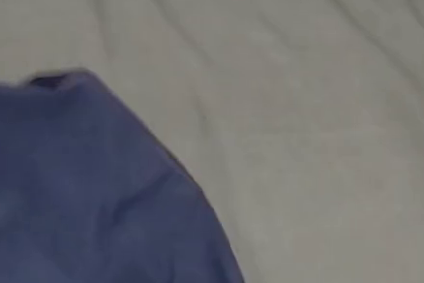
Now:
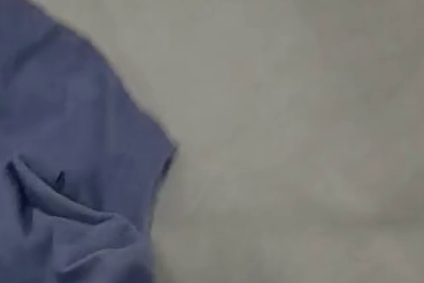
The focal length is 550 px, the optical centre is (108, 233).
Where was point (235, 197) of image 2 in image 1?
out of view
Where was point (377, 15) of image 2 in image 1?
out of view
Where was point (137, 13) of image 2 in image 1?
[255, 166]
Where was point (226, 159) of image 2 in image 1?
out of view
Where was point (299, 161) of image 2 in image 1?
out of view
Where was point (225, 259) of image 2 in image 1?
out of view
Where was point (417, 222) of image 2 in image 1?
out of view
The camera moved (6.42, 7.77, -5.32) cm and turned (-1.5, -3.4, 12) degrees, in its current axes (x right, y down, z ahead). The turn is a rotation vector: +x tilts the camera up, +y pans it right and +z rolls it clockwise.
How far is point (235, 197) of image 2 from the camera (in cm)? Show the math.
Same point in image 1: out of view, so can't triangulate
Depth: about 22.6 cm
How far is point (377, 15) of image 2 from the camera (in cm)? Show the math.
Same point in image 1: out of view, so can't triangulate
Depth: about 28.3 cm
